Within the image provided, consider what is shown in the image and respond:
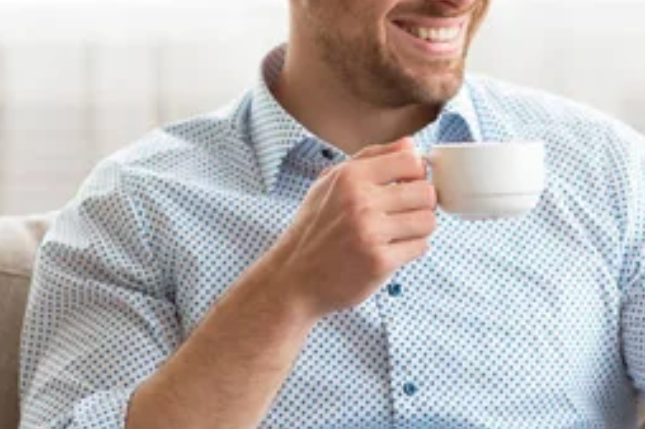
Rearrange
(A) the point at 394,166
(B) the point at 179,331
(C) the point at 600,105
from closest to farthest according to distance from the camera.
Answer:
1. (A) the point at 394,166
2. (B) the point at 179,331
3. (C) the point at 600,105

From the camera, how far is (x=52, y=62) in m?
3.55

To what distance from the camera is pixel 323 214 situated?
166 cm

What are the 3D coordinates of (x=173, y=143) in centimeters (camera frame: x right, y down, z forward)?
(-15, -7, 207)

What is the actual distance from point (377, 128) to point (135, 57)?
1534 millimetres

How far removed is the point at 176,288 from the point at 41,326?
0.43 ft

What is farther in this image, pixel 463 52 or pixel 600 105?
pixel 600 105

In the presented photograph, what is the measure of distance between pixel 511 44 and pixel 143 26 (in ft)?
2.09

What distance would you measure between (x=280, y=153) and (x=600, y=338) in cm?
36

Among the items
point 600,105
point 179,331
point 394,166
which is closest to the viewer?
point 394,166

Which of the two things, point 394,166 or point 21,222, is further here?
point 21,222

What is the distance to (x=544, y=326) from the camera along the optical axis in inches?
76.3

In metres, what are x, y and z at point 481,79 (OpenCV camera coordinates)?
(0.17, -0.14, 2.13)

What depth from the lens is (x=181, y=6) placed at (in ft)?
11.5

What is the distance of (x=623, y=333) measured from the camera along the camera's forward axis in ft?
6.49

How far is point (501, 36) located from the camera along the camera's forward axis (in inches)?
136

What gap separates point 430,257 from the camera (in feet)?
6.40

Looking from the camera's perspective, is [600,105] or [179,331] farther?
[600,105]

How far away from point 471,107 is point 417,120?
0.06 metres

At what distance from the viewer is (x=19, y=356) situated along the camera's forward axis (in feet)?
6.84

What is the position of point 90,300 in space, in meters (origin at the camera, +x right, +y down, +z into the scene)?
(-0.22, 0.08, 1.93)

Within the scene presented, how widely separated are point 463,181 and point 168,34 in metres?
1.97

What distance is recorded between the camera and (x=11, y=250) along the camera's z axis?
215cm
